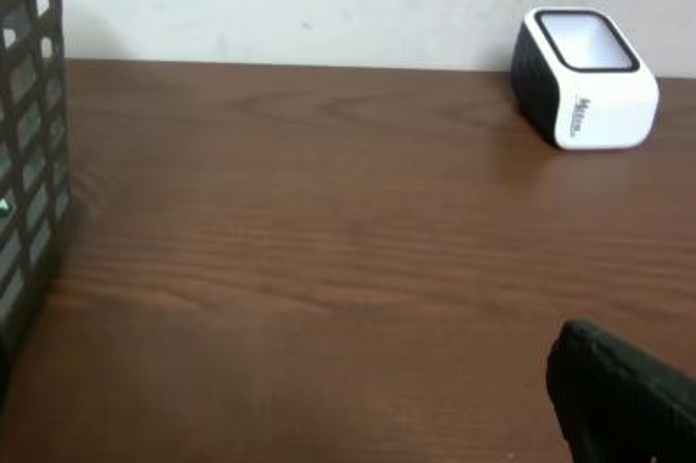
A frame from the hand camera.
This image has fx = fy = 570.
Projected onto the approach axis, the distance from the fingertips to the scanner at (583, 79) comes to thirty-six centimetres.
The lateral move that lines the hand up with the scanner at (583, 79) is twenty-five centimetres to the right.
